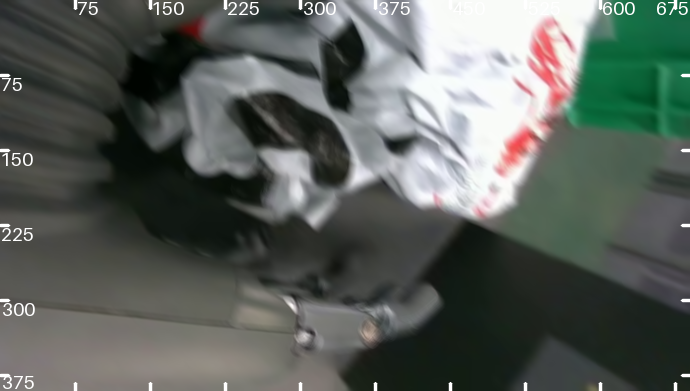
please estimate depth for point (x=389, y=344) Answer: 22.6 cm
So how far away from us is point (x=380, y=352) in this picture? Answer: 22.6 cm
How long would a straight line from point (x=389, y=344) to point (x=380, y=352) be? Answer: 0.7 cm
